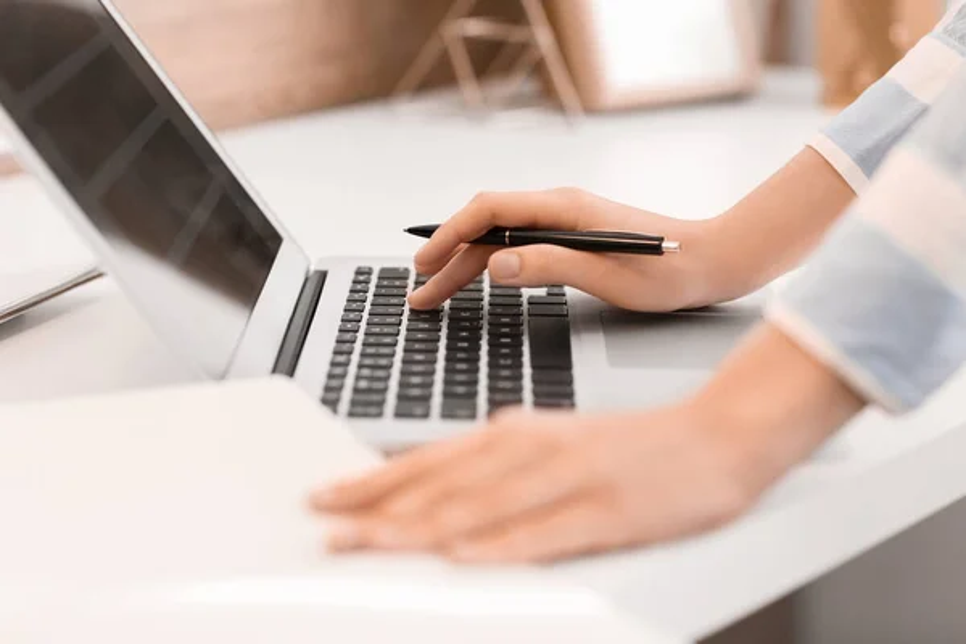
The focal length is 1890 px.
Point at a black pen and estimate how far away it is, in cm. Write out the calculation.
Pixel: (567, 239)
Edge pixels: (406, 229), (680, 245)
Apparent size = √((680 − 406)² + (245 − 229)²) = 274 px
Real size ≈ 13.3 cm
Depth = focal length × real size ÷ apparent size = 1890 × 13.3 ÷ 274 = 91.7 cm
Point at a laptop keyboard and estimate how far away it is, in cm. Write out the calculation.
Pixel: (448, 350)
Edge pixels: (332, 356), (570, 350)
Apparent size = √((570 − 332)² + (356 − 350)²) = 238 px
Real size ≈ 10.9 cm
Depth = focal length × real size ÷ apparent size = 1890 × 10.9 ÷ 238 = 86.6 cm
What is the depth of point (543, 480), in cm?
69.5
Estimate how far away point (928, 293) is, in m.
0.73
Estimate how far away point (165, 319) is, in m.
0.80
